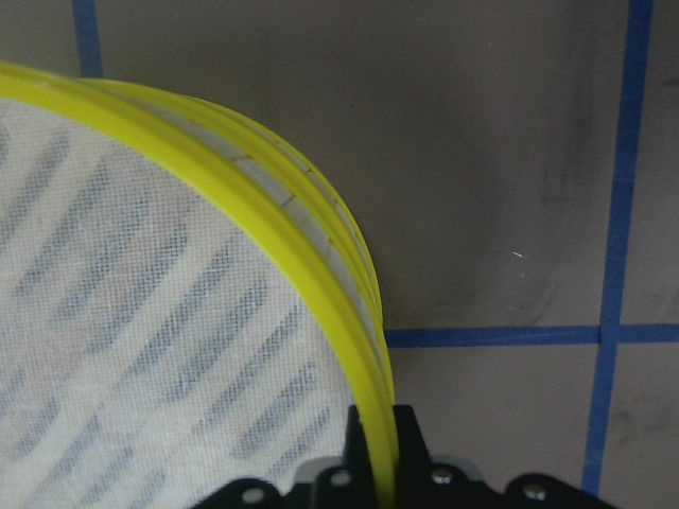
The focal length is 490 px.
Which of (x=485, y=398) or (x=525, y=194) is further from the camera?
(x=485, y=398)

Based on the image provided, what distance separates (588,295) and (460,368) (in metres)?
0.072

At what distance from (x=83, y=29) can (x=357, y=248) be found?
157 millimetres

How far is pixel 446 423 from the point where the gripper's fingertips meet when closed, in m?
0.110

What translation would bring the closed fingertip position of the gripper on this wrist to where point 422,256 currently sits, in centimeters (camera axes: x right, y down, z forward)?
(2.6, -5.8, 7.6)

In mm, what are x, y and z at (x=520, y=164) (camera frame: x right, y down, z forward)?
(80, -40, 225)

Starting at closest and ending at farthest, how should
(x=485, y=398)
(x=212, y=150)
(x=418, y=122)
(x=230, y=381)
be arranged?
1. (x=212, y=150)
2. (x=230, y=381)
3. (x=418, y=122)
4. (x=485, y=398)

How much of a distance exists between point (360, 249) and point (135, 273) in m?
0.089

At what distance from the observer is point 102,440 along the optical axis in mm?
159

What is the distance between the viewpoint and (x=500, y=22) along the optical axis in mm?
211

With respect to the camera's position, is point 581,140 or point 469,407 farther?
point 469,407

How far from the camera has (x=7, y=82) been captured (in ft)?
0.331

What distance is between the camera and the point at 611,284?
237 mm

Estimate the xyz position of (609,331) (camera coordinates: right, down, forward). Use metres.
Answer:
(0.131, 0.040, 0.243)

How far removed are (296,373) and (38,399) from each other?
84 mm

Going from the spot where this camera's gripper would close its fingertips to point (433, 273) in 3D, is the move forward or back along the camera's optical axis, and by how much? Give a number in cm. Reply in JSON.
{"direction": "forward", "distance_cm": 7.8}

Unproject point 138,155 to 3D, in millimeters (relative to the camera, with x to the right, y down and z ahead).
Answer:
(-56, -26, 133)

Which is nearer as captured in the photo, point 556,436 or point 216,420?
point 216,420

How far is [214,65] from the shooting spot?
0.218 m

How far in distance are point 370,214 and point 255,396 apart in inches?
4.27

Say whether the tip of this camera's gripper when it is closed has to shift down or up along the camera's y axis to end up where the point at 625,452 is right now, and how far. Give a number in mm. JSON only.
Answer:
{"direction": "down", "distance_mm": 47}

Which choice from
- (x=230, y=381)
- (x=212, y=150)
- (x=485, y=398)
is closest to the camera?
(x=212, y=150)

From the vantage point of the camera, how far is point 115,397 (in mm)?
155

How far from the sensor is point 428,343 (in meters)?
0.246

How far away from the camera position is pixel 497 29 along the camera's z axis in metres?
0.211

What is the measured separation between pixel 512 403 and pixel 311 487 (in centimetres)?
16.6

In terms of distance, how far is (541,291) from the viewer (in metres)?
0.239
